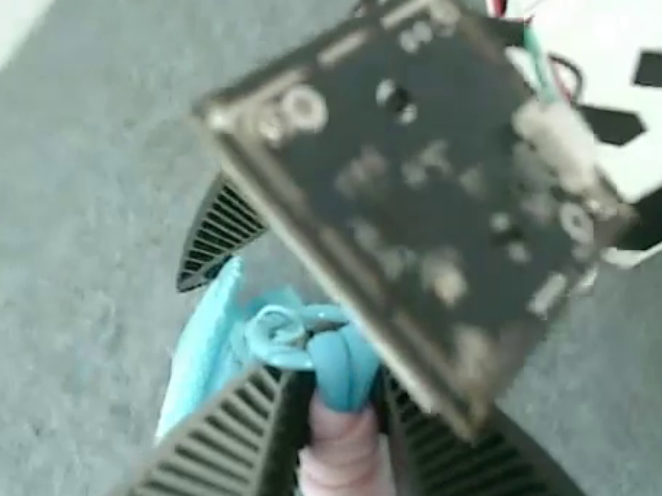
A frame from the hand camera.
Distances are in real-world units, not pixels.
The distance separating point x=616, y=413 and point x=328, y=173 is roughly 0.225 m.
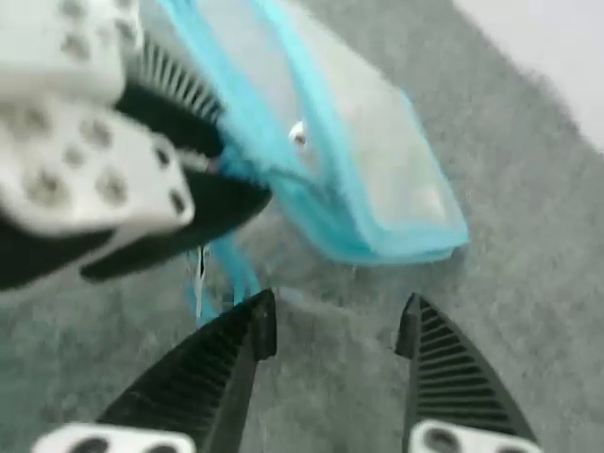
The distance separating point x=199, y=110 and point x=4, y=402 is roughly 0.161 m.
